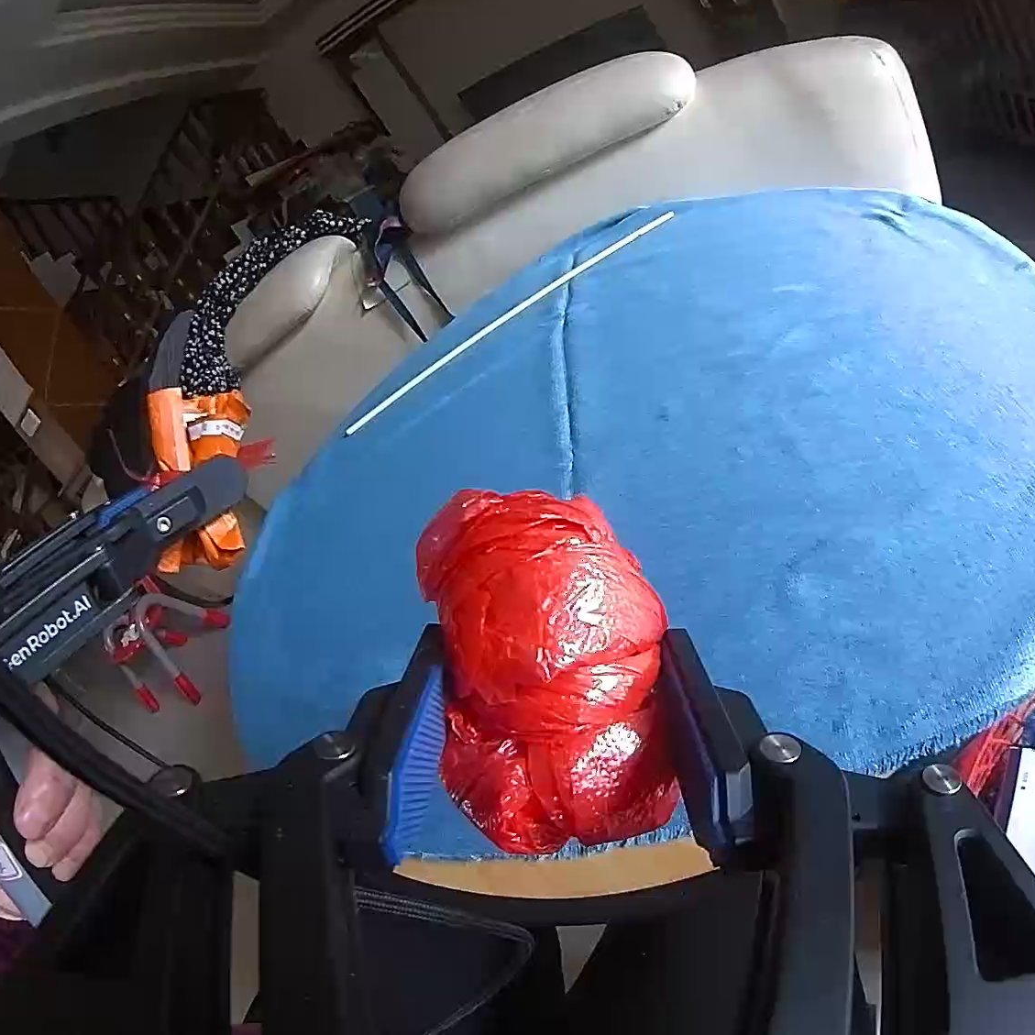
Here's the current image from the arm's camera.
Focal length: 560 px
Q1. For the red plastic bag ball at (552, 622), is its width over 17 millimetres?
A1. yes

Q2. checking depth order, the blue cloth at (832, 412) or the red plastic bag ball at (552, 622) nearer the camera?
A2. the red plastic bag ball

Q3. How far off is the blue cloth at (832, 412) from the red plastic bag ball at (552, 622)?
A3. around 29.7 centimetres

